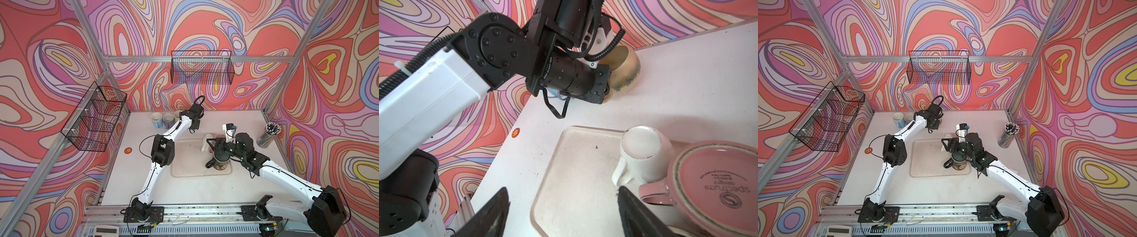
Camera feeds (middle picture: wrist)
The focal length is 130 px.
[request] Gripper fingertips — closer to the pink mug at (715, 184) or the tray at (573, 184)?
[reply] The pink mug sits closer.
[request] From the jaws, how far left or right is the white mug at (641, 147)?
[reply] Roughly 11.8 cm to the right for the white mug at (641, 147).
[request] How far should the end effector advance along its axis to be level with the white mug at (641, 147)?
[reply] About 8.9 cm along the axis.
